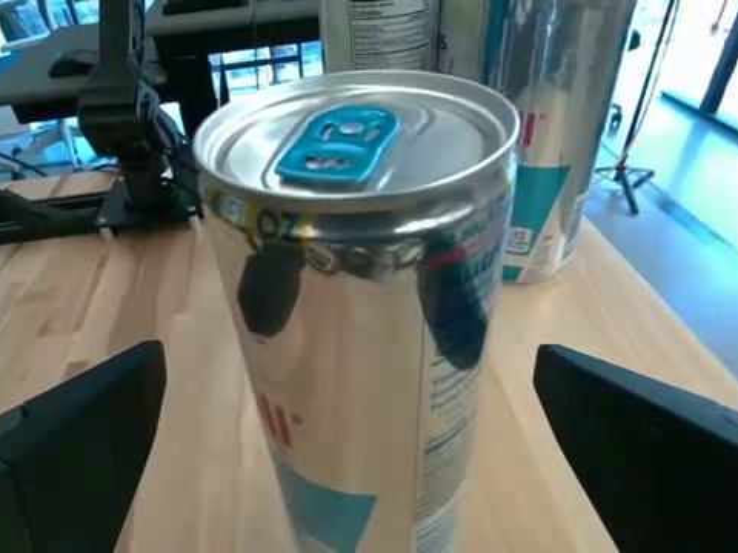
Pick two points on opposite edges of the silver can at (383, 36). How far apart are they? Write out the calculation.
Physical size ≈ 5.3 cm
Opposite edges: (322, 36), (435, 36)
Size in the image = 435 - 322 = 113 px
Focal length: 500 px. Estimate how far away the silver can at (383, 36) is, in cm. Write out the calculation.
Depth = focal length * physical size / size in the image = 500 * 5.3 / 113 = 23.5 cm
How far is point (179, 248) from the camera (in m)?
0.571
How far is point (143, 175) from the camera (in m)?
0.579
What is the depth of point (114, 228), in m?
0.591
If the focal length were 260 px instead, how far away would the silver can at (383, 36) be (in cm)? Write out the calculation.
Depth = focal length * physical size / size in the image = 260 * 5.3 / 113 = 12.2 cm
